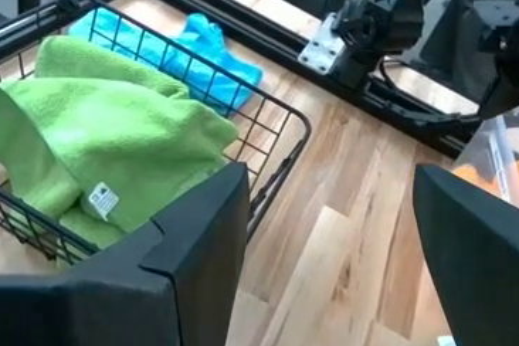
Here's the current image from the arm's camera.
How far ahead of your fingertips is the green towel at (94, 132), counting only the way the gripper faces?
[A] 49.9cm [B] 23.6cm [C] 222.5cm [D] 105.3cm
[B]

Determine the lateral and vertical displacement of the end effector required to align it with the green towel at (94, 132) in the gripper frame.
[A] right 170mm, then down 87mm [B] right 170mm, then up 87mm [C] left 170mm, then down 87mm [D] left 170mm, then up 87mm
[C]

